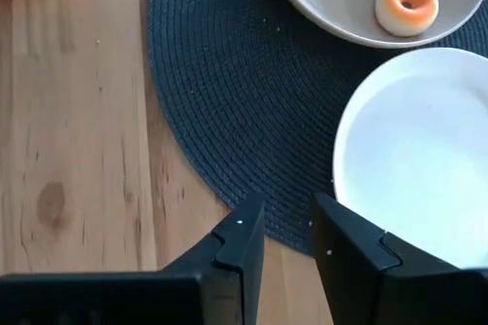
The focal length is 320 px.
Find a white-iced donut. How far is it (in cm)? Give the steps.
Position in the image: (406, 2)
Edge pixels: (375, 5), (437, 5)
Size in pixels = 437 - 375 = 62 px
Actual size ≈ 4.8 cm
Depth = focal length * actual size / size in pixels = 320 * 4.8 / 62 = 24.8 cm
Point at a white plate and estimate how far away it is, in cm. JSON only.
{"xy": [452, 168], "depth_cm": 25.5}
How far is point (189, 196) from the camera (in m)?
0.225
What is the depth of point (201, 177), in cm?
22.8
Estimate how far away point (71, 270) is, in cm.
20.7
